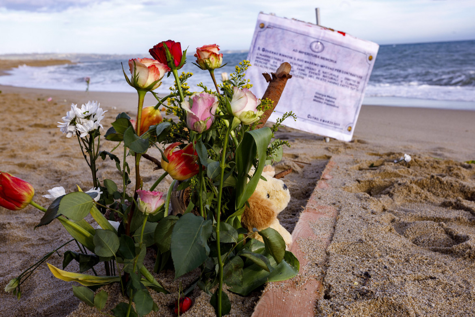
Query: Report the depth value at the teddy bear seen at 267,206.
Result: 71.7 cm.
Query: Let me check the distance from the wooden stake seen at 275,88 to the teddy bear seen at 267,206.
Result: 22.9 cm.
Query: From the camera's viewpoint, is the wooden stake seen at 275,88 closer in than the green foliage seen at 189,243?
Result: No.
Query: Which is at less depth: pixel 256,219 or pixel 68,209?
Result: Pixel 68,209.
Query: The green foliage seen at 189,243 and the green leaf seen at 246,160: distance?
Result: 14.3 cm.
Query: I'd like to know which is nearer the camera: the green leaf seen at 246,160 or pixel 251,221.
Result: The green leaf seen at 246,160.
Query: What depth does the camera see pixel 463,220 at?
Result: 98.4 cm.
